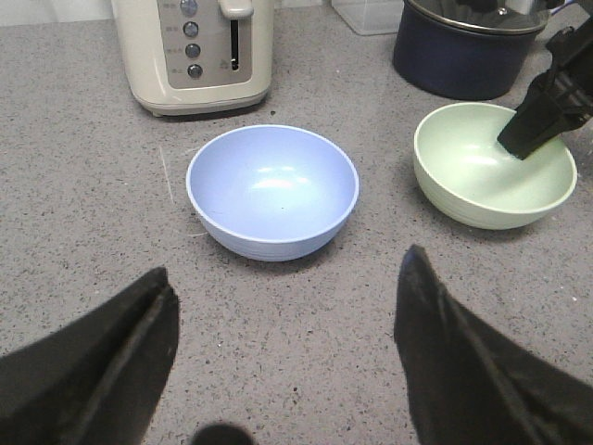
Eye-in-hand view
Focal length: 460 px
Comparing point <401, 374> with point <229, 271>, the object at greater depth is point <229, 271>.
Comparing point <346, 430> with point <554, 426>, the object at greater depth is point <346, 430>.
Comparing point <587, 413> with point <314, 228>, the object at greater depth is point <314, 228>.
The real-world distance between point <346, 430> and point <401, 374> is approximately 5 cm.
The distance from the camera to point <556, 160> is 40 cm.
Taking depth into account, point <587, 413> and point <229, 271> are 31 cm apart.
